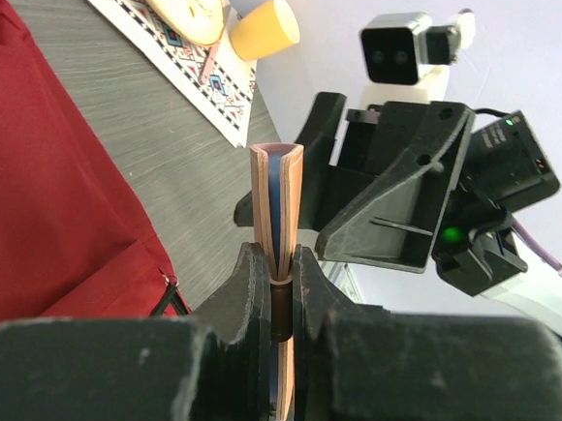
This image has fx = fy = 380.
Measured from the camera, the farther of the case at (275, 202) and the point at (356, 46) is the point at (356, 46).
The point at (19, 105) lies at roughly 8.4 in from the camera.
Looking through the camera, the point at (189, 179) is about 19.0 in away.
